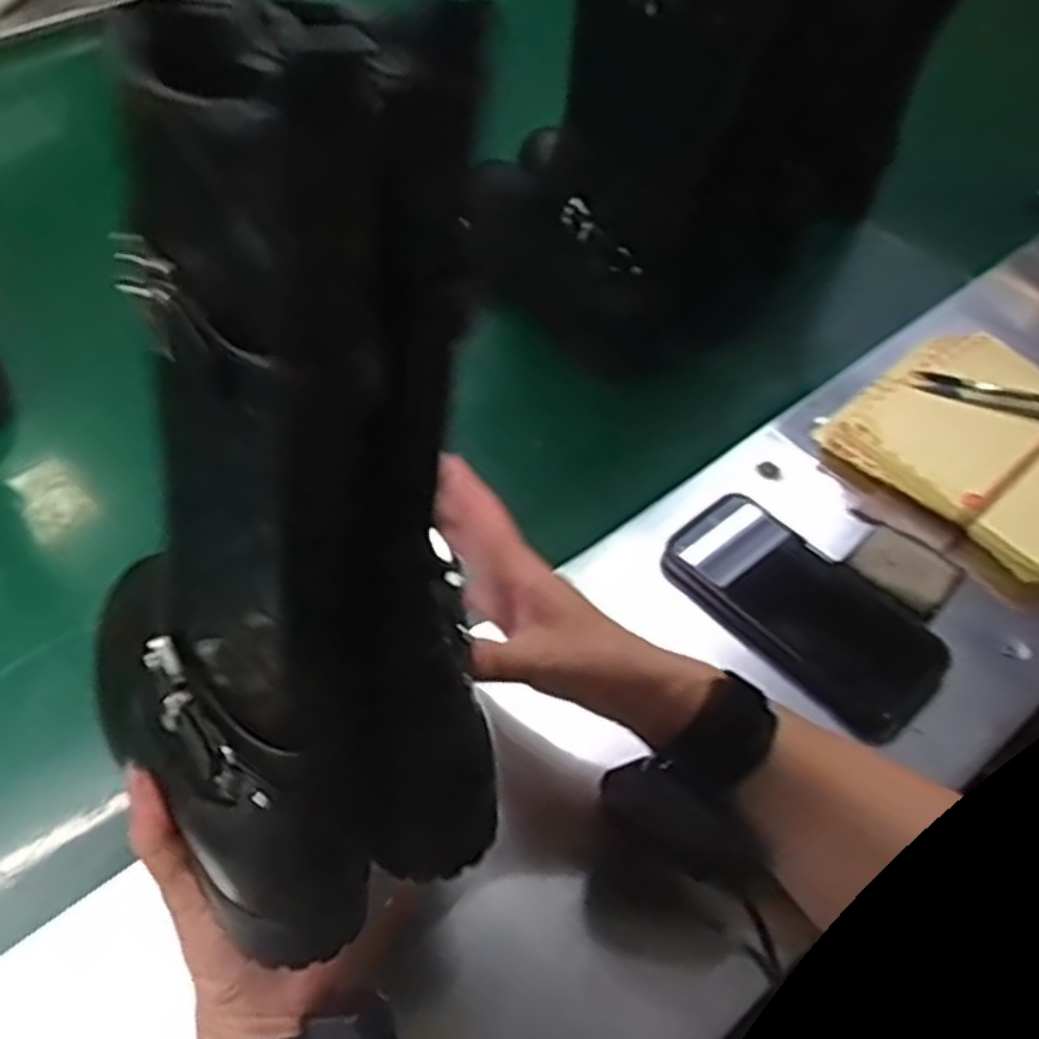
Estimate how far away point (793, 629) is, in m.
0.595
